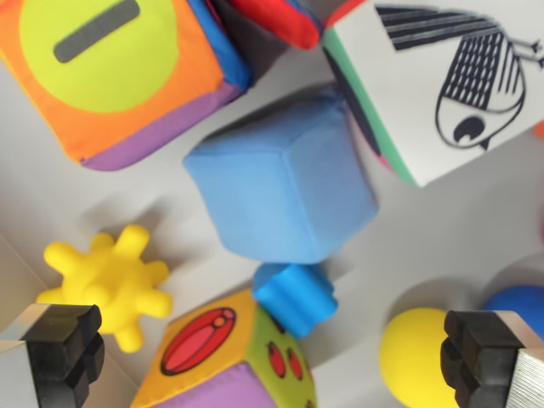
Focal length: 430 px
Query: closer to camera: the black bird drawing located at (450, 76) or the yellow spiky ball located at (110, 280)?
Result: The black bird drawing
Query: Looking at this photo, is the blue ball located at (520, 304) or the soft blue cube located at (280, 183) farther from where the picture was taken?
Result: The blue ball
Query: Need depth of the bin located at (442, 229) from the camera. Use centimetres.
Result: 27.2 centimetres
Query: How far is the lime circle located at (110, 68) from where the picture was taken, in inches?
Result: 6.9 inches
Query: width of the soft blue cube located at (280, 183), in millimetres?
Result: 93 millimetres
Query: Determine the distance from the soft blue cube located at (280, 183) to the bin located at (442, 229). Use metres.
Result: 0.120 metres
